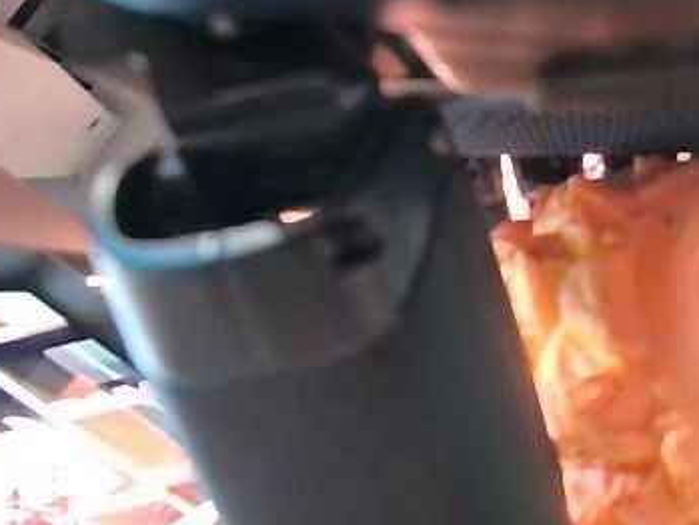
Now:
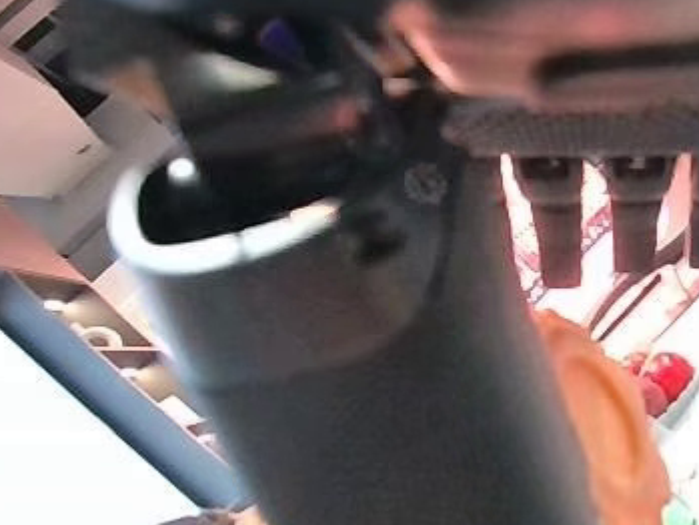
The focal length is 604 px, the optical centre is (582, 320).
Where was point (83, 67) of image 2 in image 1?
on the gripper
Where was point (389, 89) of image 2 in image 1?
on the gripper
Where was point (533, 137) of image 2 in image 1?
on the gripper
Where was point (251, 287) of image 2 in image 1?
on the gripper
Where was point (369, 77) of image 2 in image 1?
on the gripper
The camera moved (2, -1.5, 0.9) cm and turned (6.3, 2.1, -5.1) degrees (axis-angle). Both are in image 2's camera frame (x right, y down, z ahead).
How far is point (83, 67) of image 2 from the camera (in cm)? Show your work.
Match in image 1: it moves with the camera, so can't triangulate
Depth ~ 4.9 cm
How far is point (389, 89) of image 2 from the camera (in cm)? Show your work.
Match in image 1: it moves with the camera, so can't triangulate
Depth ~ 5.1 cm
